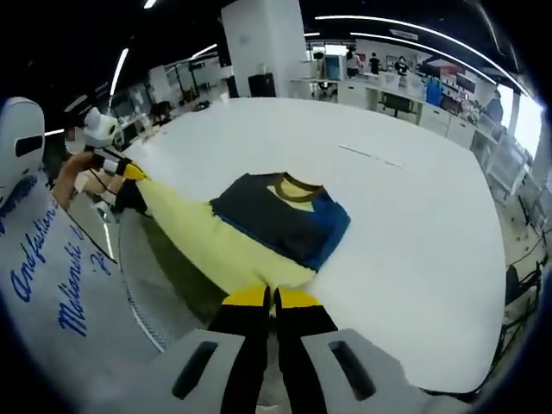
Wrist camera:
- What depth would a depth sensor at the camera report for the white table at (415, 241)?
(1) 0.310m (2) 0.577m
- (1)
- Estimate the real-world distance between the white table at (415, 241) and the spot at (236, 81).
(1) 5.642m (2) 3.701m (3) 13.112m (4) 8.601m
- (2)
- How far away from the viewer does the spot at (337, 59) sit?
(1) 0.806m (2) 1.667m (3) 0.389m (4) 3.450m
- (2)
